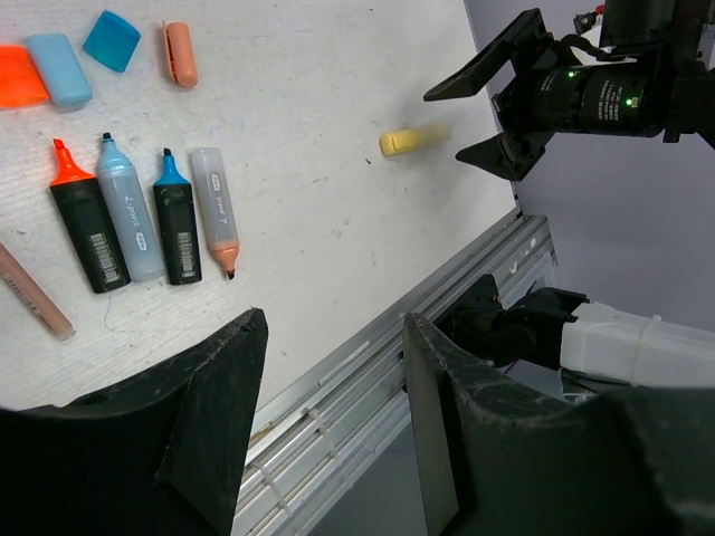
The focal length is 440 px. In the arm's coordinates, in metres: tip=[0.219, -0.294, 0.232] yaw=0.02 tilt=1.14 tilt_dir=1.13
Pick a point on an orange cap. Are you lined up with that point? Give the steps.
Orange cap: at (20, 83)
Going straight down, the gripper lands at: (130, 310)
Gap right in the picture ≈ -0.070 m
Gap up in the picture ≈ 0.135 m
Picture right, in the arm's axes = (cos(yaw), sin(yaw)) = (cos(0.02), sin(0.02)) = (1.000, 0.020)
Picture up, in the arm's axes = (-sin(yaw), cos(yaw)) = (-0.020, 1.000)
Move = gap right × picture right + gap up × picture up = -0.070 × (1.000, 0.020) + 0.135 × (-0.020, 1.000) = (-0.073, 0.134) m
Target = tip + move = (0.219, -0.294) + (-0.073, 0.134) = (0.146, -0.160) m
Distance to move = √((-0.073)² + 0.134²) = 0.153 m
Lined up (within 0.02 m)? 0.153 ≥ 0.02, so no
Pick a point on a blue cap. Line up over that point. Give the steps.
Blue cap: at (113, 39)
Going straight down, the gripper lands at: (130, 310)
Gap right in the picture ≈ -0.022 m
Gap up in the picture ≈ 0.182 m
Picture right, in the arm's axes = (cos(yaw), sin(yaw)) = (cos(0.02), sin(0.02)) = (1.000, 0.020)
Picture up, in the arm's axes = (-sin(yaw), cos(yaw)) = (-0.020, 1.000)
Move = gap right × picture right + gap up × picture up = -0.022 × (1.000, 0.020) + 0.182 × (-0.020, 1.000) = (-0.026, 0.182) m
Target = tip + move = (0.219, -0.294) + (-0.026, 0.182) = (0.193, -0.112) m
Distance to move = √((-0.026)² + 0.182²) = 0.184 m
Lined up already (within 0.02 m)? 0.184 ≥ 0.02, so no
